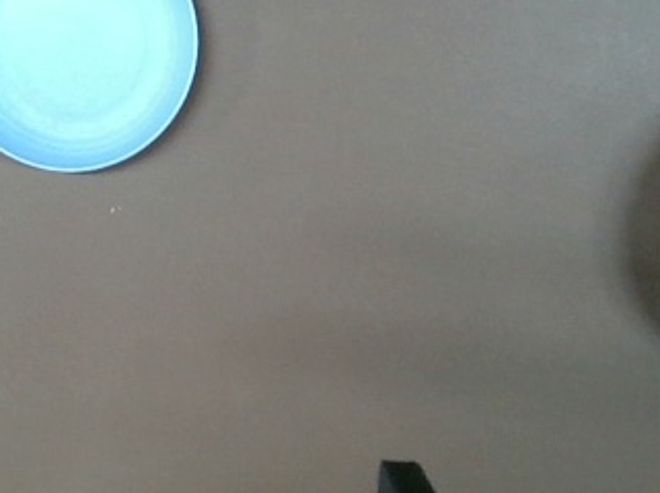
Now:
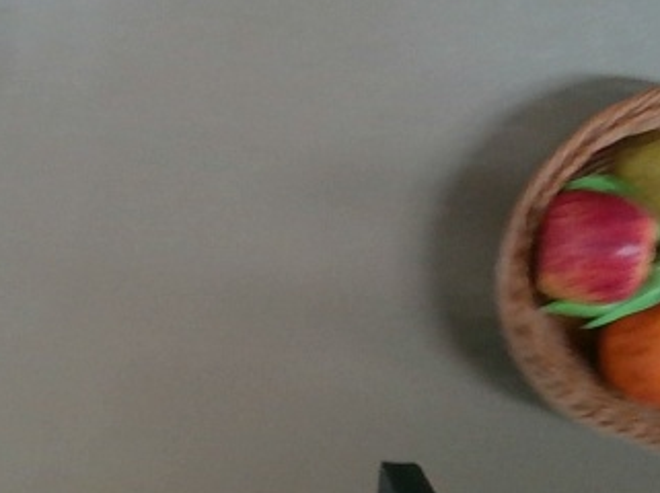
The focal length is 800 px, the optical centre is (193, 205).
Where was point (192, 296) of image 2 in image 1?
[410, 278]
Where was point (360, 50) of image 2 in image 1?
[563, 52]
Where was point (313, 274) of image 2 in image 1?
[520, 255]
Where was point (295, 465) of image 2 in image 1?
[502, 433]
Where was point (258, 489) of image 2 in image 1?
[468, 457]
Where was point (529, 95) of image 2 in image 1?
out of view
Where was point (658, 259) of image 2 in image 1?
out of view
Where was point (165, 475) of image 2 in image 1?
[382, 445]
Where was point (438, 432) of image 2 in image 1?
[636, 399]
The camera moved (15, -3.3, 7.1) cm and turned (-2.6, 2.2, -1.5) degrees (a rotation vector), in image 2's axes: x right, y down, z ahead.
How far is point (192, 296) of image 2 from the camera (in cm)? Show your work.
Match in image 1: (410, 278)
Lens distortion: small
Without the rotation = (410, 278) rotated by (2.6, -2.2, 1.5) degrees = (375, 246)
Disparity in x = 375 - 192 = 183 px
Pixels from centre = 375 - 193 = 182 px
Depth = (focal length × move right - pixels from centre × move ahead) / disparity = (800 × 15 - 182 × 7.1) / 183 = (12000 - 1292.2) / 183 = 10707.8 / 183 = 58.5 cm
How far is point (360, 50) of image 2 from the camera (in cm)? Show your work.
Match in image 1: (563, 52)
Lens distortion: small
Without the rotation = (563, 52) rotated by (2.6, -2.2, 1.5) degrees = (534, 26)
Disparity in x = 534 - 360 = 174 px
Pixels from centre = 534 - 193 = 341 px
Depth = (focal length × move right - pixels from centre × move ahead) / disparity = (800 × 15 - 341 × 7.1) / 174 = (12000 - 2421.1) / 174 = 9578.9 / 174 = 55.1 cm
